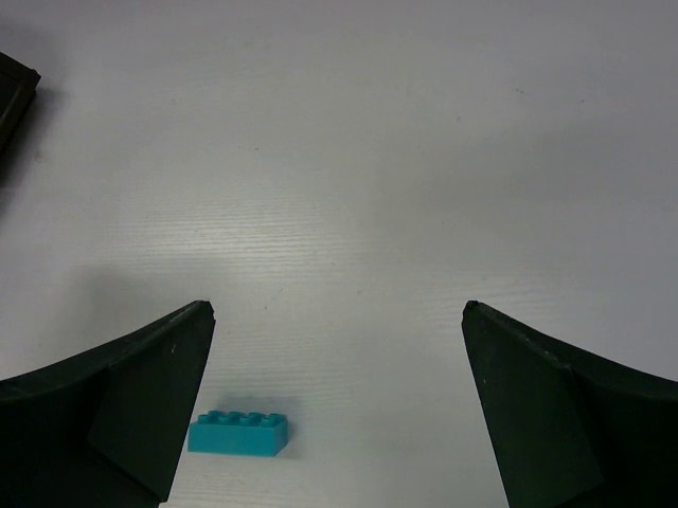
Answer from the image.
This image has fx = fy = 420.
less depth (pixel (31, 452) vs pixel (662, 271)): Pixel (31, 452).
Euclidean pixel (378, 98)–pixel (513, 454): 29.8 cm.
camera-to-pixel (158, 286) distance: 34.5 cm.
pixel (513, 454) distance from viewpoint: 10.6 cm.
line length pixel (158, 286) to pixel (16, 385): 28.5 cm.
